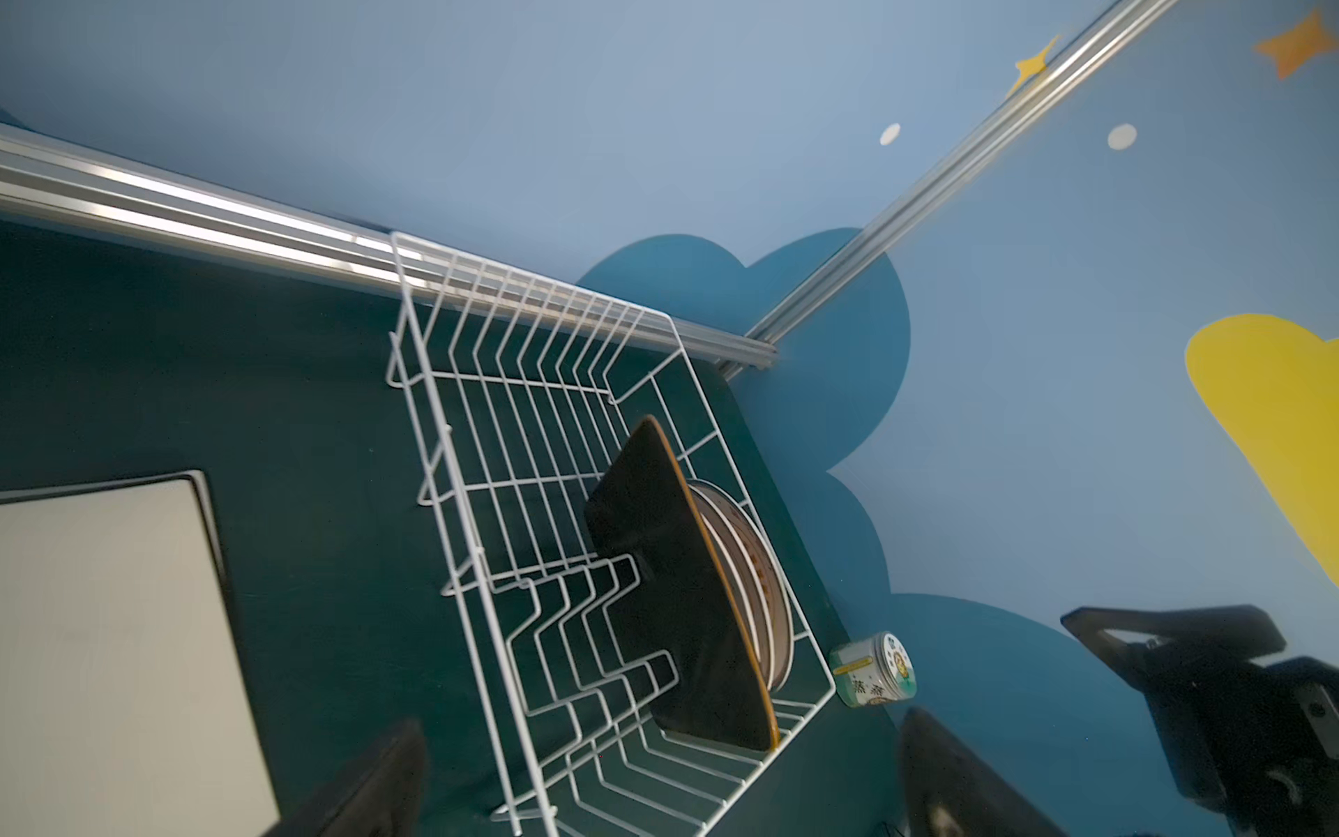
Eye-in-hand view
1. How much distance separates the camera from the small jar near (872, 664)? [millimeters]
Roughly 644 millimeters from the viewpoint.
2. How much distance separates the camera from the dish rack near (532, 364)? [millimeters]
Roughly 539 millimeters from the viewpoint.
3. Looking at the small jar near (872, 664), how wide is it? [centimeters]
It's about 10.6 centimeters across.
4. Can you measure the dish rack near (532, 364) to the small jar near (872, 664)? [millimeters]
Close to 580 millimeters.
